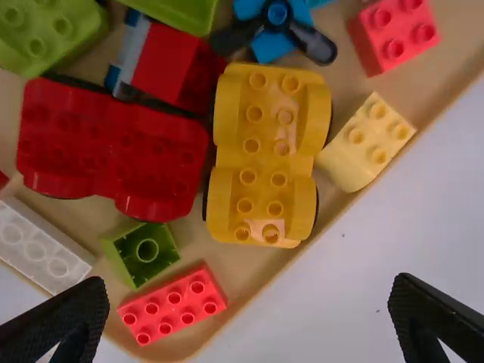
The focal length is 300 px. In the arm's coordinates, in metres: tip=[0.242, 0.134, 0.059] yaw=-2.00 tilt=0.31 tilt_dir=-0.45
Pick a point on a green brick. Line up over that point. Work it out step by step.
Green brick: pixel (141, 253)
Spot straight below the gripper: (248, 229)
Gap right in the picture ≈ -0.062 m
Gap up in the picture ≈ -0.016 m
Picture right, in the arm's axes = (cos(yaw), sin(yaw)) = (cos(-2.00), sin(-2.00)) = (-0.416, -0.909)
Picture up, in the arm's axes = (-sin(yaw), cos(yaw)) = (0.909, -0.416)
Move = gap right × picture right + gap up × picture up = -0.062 × (-0.416, -0.909) + (-0.016) × (0.909, -0.416) = (0.011, 0.063) m
Goal = tip + move = (0.242, 0.134) + (0.011, 0.063) = (0.253, 0.197) m
Length of the move = √(0.011² + 0.063²) = 0.064 m
Lined up already (within 0.02 m)? 0.064 ≥ 0.02, so no
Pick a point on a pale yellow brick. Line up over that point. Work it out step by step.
Pale yellow brick: pixel (370, 144)
Spot straight below the gripper: (248, 229)
Gap right in the picture ≈ 0.064 m
Gap up in the picture ≈ 0.046 m
Picture right, in the arm's axes = (cos(yaw), sin(yaw)) = (cos(-2.00), sin(-2.00)) = (-0.416, -0.909)
Picture up, in the arm's axes = (-sin(yaw), cos(yaw)) = (0.909, -0.416)
Move = gap right × picture right + gap up × picture up = 0.064 × (-0.416, -0.909) + 0.046 × (0.909, -0.416) = (0.015, -0.077) m
Goal = tip + move = (0.242, 0.134) + (0.015, -0.077) = (0.257, 0.057) m
Length of the move = √(0.015² + (-0.077)²) = 0.078 m
Lined up already (within 0.02 m)? 0.078 ≥ 0.02, so no
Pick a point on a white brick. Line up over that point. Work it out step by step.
White brick: pixel (41, 245)
Spot straight below the gripper: (248, 229)
Gap right in the picture ≈ -0.123 m
Gap up in the picture ≈ -0.013 m
Picture right, in the arm's axes = (cos(yaw), sin(yaw)) = (cos(-2.00), sin(-2.00)) = (-0.416, -0.909)
Picture up, in the arm's axes = (-sin(yaw), cos(yaw)) = (0.909, -0.416)
Move = gap right × picture right + gap up × picture up = -0.123 × (-0.416, -0.909) + (-0.013) × (0.909, -0.416) = (0.039, 0.117) m
Goal = tip + move = (0.242, 0.134) + (0.039, 0.117) = (0.281, 0.251) m
Length of the move = √(0.039² + 0.117²) = 0.123 m
Lined up already (within 0.02 m)? 0.123 ≥ 0.02, so no
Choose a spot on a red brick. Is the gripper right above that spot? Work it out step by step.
Red brick: pixel (172, 305)
Spot straight below the gripper: (248, 229)
Gap right in the picture ≈ -0.047 m
Gap up in the picture ≈ -0.053 m
Picture right, in the arm's axes = (cos(yaw), sin(yaw)) = (cos(-2.00), sin(-2.00)) = (-0.416, -0.909)
Picture up, in the arm's axes = (-sin(yaw), cos(yaw)) = (0.909, -0.416)
Move = gap right × picture right + gap up × picture up = -0.047 × (-0.416, -0.909) + (-0.053) × (0.909, -0.416) = (-0.029, 0.065) m
Goal = tip + move = (0.242, 0.134) + (-0.029, 0.065) = (0.213, 0.199) m
Length of the move = √((-0.029)² + 0.065²) = 0.071 m
Lined up (within 0.02 m)? 0.071 ≥ 0.02, so no
